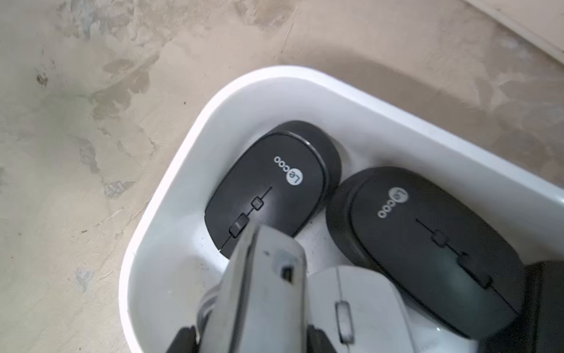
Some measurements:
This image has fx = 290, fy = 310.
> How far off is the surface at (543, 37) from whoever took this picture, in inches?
8.0 inches
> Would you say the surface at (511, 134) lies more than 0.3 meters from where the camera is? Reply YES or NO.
NO
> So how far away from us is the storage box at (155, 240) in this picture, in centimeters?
15.7 centimeters
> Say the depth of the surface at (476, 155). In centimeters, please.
14.0 centimeters
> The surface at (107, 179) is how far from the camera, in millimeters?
229 millimeters
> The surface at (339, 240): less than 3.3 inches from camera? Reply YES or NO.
NO
